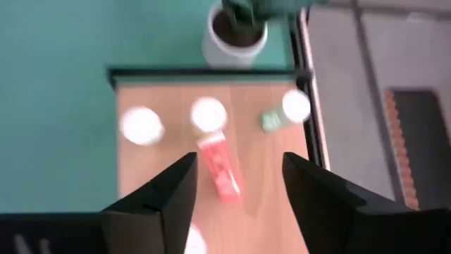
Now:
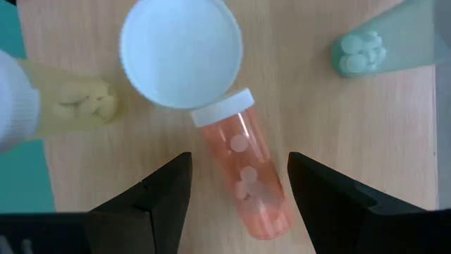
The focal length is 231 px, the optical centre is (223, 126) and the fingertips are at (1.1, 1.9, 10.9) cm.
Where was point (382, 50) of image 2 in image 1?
[278, 120]
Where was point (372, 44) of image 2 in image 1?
[274, 118]
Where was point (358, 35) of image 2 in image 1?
[268, 114]
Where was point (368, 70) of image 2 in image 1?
[274, 128]
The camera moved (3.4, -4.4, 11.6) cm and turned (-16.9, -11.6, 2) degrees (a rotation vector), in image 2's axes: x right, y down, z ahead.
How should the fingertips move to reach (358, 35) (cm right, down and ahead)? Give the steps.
Match in image 1: (268, 114)
Lens distortion: small
Corrected for the turn = (268, 114) rotated by (16.9, 11.6, -2) degrees = (323, 36)
Disparity in x = 323 - 358 = -35 px
Pixels from centre = 323 - 223 = 100 px
Depth = (focal length * move right - pixels from centre * move ahead) / disparity = (231 * 3.4 - 100 * 11.6) / (-35) = (785.4 - 1160) / (-35) = -374.6 / (-35) = 10.7 cm
Right of the camera = (x - centre x) * depth / focal length = (358 - 223) * 10.7 / 231 = 6.3 cm
Down from the camera = (y - centre y) * depth / focal length = (35 - 126) * 10.7 / 231 = -4.2 cm
Offset = (right, down, depth) - fingertips = (6.3, -4.2, 10.7) - (1.1, 1.9, 10.9) = (5.2, -6.1, -0.2) cm
Between the fingers? no
